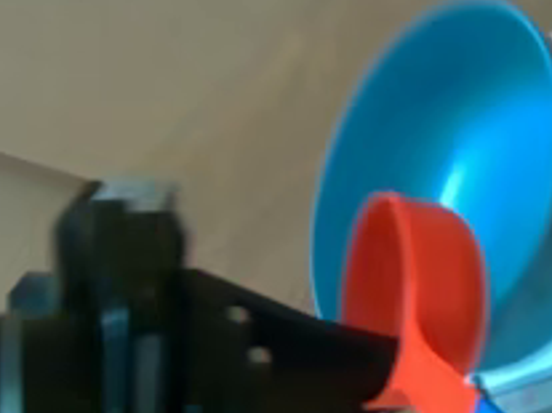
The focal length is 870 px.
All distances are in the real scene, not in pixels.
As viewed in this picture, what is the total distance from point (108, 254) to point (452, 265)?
0.296 ft

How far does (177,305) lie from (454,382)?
72 mm

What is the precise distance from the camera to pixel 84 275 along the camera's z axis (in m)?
0.23

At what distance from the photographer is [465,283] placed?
0.764 feet

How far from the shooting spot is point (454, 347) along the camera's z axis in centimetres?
22.4

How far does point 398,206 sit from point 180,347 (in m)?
0.07

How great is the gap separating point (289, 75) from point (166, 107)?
21.2 cm

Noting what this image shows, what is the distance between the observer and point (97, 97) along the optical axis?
91.0 centimetres

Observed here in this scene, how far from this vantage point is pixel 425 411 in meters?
0.21

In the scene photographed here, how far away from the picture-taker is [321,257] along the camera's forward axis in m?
0.42

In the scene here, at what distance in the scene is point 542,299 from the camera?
30.9 cm

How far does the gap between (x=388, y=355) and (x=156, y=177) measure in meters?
0.74

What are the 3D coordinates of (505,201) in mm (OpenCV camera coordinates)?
(112, -3, 411)

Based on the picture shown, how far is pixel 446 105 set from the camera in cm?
42.3

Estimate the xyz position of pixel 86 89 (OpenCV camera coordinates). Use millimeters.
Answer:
(-182, -115, 896)

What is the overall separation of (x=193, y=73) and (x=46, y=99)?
0.552 ft

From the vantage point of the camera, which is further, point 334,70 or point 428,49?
point 334,70

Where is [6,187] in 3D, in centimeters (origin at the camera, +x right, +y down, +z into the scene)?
(-30.2, -2.0, 104.7)

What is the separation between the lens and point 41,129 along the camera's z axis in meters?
0.98
